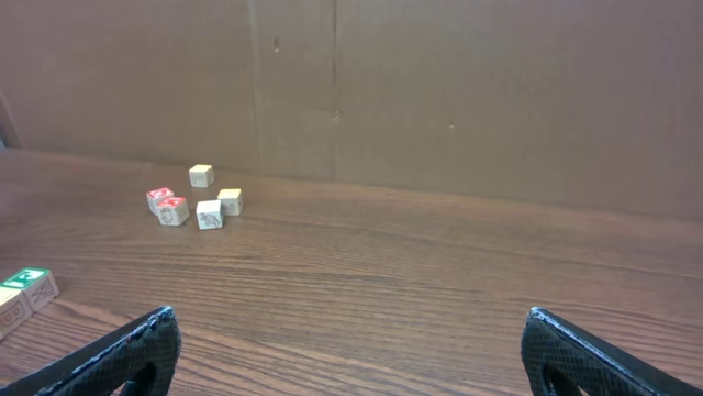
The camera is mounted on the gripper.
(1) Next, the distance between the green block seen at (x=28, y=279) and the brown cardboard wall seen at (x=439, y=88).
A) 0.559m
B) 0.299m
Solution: A
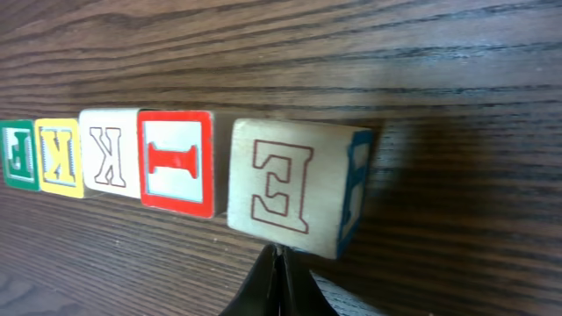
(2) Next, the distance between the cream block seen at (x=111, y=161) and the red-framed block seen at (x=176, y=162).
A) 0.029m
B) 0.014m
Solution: A
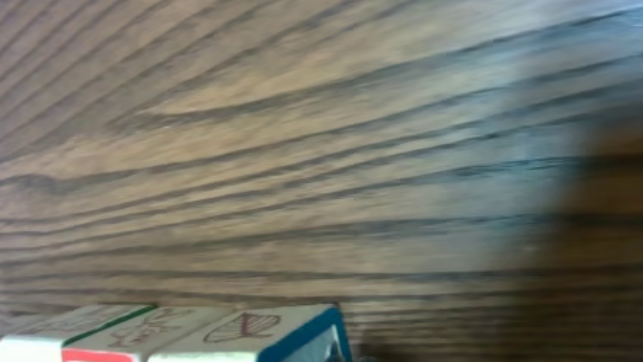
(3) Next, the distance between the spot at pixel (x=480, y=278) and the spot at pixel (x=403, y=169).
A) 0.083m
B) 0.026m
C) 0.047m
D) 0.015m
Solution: B
